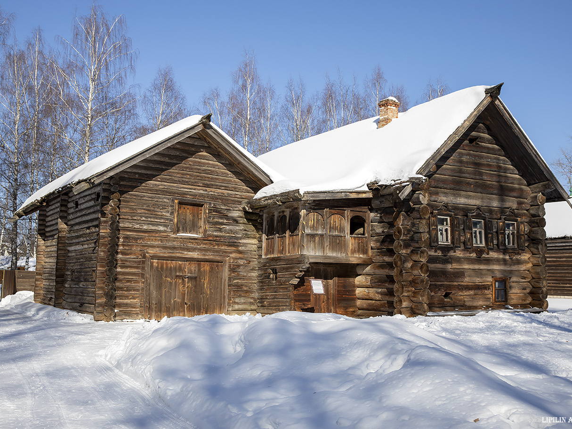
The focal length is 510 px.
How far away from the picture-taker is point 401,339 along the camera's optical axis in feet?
24.8

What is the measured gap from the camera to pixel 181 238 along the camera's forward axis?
17965 mm

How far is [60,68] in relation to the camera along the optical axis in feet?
96.7

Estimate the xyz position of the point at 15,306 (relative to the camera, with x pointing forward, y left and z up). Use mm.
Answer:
(24211, 12692, -4328)

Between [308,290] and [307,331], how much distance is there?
918 cm

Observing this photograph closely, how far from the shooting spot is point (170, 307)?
1759cm

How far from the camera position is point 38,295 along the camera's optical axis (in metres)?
24.1

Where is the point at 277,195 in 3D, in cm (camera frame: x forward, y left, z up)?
(1713, 27, 63)

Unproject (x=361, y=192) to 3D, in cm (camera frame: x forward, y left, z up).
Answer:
(1625, -239, 69)

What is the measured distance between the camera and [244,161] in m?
18.5

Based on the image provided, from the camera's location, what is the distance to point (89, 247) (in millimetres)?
18128

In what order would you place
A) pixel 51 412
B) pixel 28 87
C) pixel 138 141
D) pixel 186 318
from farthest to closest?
pixel 28 87 > pixel 138 141 > pixel 186 318 > pixel 51 412

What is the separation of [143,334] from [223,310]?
8088 mm

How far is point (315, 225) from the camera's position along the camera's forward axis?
1694 cm

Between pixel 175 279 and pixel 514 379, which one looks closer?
pixel 514 379

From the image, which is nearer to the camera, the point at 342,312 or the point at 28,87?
the point at 342,312

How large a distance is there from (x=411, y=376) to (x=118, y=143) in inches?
1196

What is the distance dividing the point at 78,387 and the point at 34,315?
14.4 metres

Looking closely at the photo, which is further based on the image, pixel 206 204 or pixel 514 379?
pixel 206 204

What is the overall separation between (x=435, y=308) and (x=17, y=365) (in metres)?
12.0

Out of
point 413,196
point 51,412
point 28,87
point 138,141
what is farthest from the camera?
point 28,87

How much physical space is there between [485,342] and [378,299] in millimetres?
6068

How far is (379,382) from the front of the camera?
6097mm
